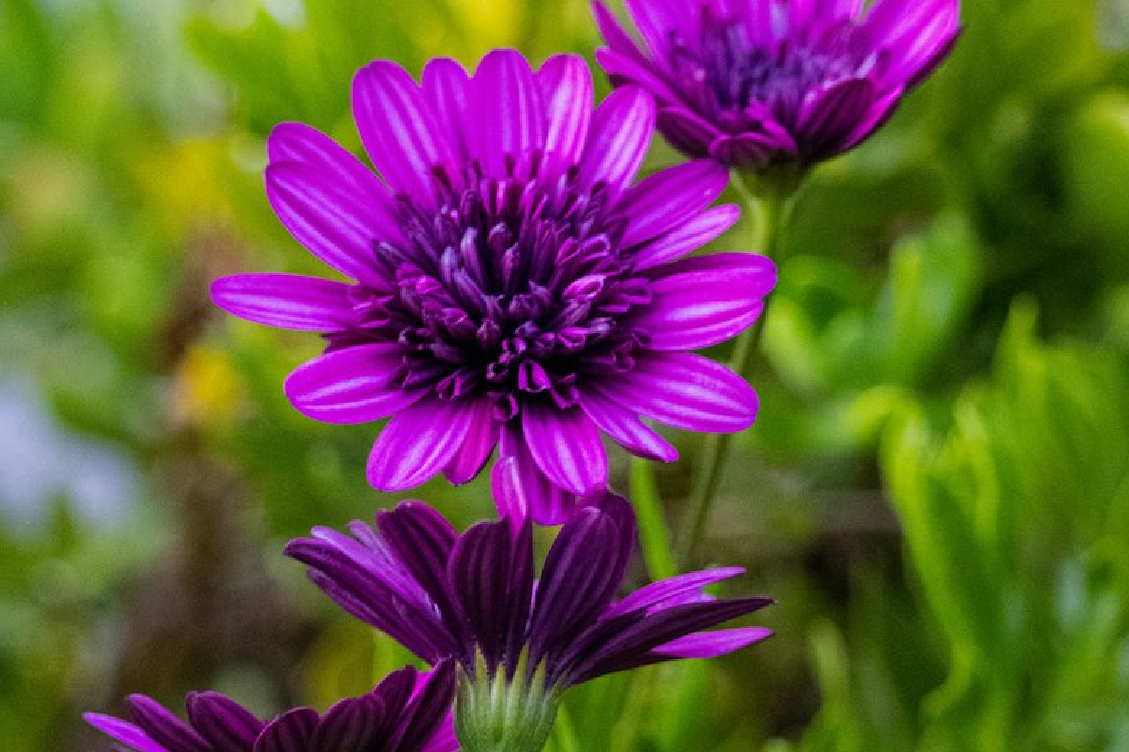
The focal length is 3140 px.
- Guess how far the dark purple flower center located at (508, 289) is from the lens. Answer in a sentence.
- The dark purple flower center located at (508, 289) lies at roughly 0.297 m from the camera.
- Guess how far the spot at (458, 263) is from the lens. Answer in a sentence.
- The spot at (458, 263) lies at roughly 0.296 m from the camera.
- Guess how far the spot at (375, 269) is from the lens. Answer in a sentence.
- The spot at (375, 269) lies at roughly 0.300 m from the camera.
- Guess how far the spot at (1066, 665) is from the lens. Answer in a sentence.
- The spot at (1066, 665) lies at roughly 0.408 m from the camera.
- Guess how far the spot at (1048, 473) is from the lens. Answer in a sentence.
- The spot at (1048, 473) lies at roughly 0.417 m from the camera.
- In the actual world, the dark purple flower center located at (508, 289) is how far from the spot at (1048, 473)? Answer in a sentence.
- The Euclidean distance from the dark purple flower center located at (508, 289) to the spot at (1048, 473) measures 0.142 m.
